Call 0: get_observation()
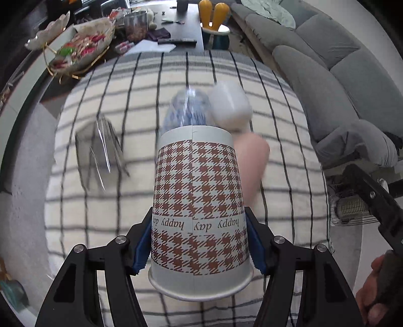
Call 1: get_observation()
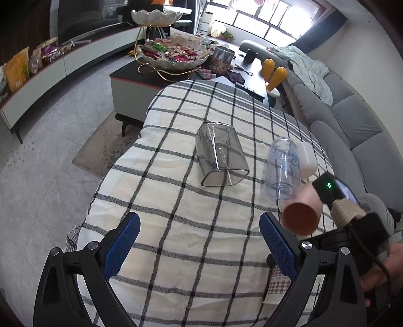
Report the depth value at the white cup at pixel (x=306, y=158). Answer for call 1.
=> Somewhere near 28.9 centimetres.
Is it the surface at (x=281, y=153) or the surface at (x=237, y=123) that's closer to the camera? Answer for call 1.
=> Looks like the surface at (x=281, y=153).
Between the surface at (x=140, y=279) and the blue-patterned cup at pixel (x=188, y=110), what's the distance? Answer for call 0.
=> They're about 25.9 centimetres apart.
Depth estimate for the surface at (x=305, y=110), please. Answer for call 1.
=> About 104.4 centimetres.
